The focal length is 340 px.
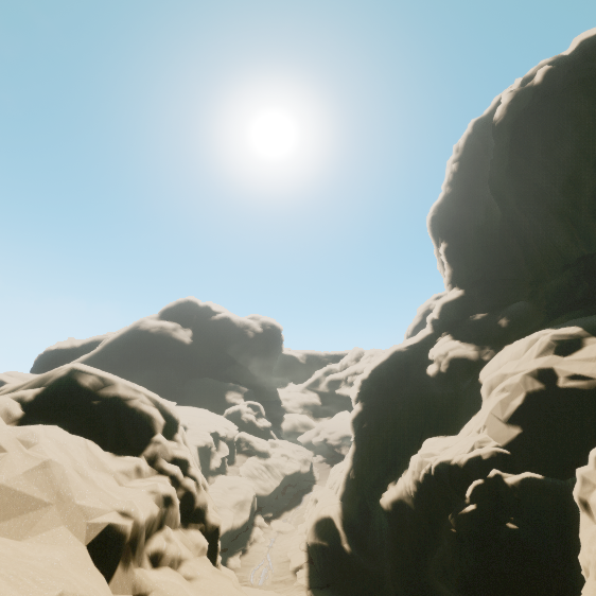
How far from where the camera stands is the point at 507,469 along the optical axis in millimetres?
16998

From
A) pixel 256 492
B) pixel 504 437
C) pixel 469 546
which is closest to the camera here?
pixel 469 546

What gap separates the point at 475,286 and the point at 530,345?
38.7 ft

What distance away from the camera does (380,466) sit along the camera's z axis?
26678 mm

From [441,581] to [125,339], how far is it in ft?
238

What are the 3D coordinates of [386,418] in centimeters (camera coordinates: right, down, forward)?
(762, 1047, 2913)

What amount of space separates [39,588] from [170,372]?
231 ft

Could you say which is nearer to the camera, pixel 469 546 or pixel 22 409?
pixel 22 409

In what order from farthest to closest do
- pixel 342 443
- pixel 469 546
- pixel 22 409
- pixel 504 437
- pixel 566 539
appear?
pixel 342 443 → pixel 504 437 → pixel 469 546 → pixel 566 539 → pixel 22 409

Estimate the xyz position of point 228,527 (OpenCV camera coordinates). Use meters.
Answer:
(-6.51, 21.47, 30.91)

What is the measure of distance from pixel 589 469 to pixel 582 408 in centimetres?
826

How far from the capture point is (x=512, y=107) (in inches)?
1156

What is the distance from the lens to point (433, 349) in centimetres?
2891

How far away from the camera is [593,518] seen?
30.0 ft

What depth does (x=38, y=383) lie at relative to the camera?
26.5 ft

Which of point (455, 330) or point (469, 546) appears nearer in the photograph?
point (469, 546)

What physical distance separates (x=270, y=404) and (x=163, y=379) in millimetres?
23833

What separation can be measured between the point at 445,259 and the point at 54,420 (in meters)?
35.4

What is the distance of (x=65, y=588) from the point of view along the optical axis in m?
3.27

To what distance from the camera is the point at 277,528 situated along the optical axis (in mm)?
37075

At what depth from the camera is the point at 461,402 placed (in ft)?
83.7

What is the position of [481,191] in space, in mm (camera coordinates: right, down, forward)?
(17766, -10226, 33418)

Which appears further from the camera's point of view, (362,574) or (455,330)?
(455,330)
